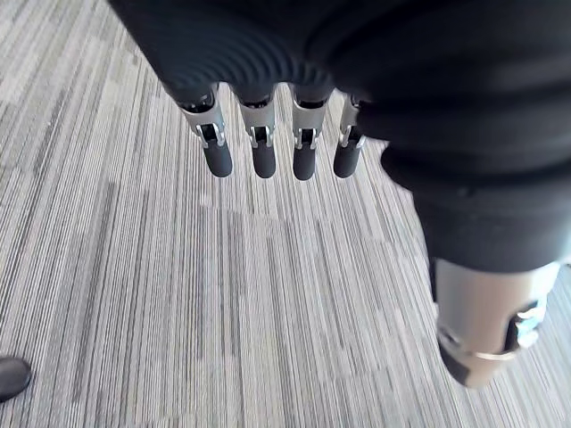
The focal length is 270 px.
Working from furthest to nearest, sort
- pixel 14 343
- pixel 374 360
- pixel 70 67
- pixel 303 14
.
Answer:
1. pixel 374 360
2. pixel 70 67
3. pixel 14 343
4. pixel 303 14

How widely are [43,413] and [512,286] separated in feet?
2.025

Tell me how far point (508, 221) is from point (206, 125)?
118 millimetres

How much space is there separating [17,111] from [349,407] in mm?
1049

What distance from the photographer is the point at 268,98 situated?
11.8cm

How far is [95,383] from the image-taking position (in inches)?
18.06

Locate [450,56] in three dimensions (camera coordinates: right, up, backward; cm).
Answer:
(2.2, 2.3, -3.8)

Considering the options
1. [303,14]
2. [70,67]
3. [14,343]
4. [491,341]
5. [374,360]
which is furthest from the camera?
[374,360]

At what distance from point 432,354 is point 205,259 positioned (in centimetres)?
97.7

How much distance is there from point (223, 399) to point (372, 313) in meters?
0.590

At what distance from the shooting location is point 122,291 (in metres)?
0.538

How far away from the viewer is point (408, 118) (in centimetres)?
4.7

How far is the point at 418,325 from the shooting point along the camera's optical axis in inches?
43.85

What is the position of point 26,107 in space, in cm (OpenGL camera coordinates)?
(-56.5, 24.1, -56.8)

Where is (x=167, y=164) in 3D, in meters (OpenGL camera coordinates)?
(-0.334, 0.151, -0.719)

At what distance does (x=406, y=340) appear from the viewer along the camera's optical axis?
3.357 ft

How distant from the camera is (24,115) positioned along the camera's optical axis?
1.832ft

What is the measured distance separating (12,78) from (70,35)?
22.8cm

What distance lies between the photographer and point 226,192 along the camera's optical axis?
799 millimetres

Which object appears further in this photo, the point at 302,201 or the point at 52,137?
the point at 302,201

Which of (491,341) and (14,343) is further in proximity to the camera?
(14,343)

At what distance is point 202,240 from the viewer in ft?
2.253

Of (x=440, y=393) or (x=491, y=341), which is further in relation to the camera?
(x=440, y=393)
